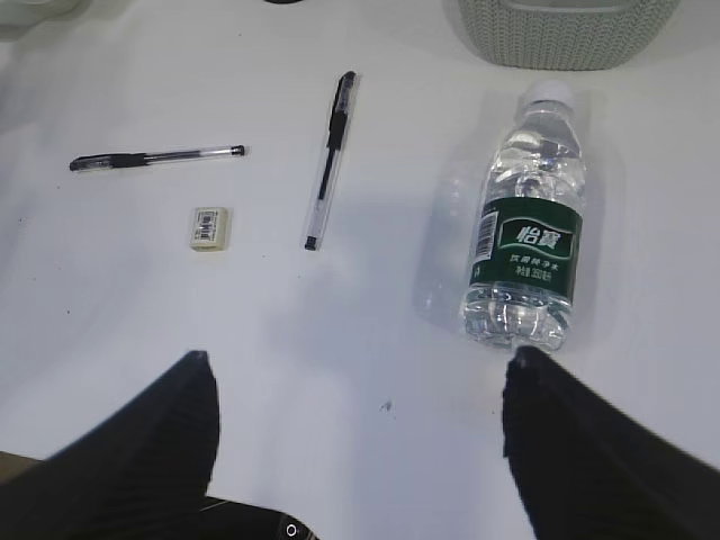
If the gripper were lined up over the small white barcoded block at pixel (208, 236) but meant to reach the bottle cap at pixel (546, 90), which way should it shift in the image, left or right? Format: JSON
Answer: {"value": "right"}
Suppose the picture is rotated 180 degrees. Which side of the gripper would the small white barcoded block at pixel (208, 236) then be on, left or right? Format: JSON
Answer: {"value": "right"}
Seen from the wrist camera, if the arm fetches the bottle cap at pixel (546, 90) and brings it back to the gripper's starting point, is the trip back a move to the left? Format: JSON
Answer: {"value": "yes"}
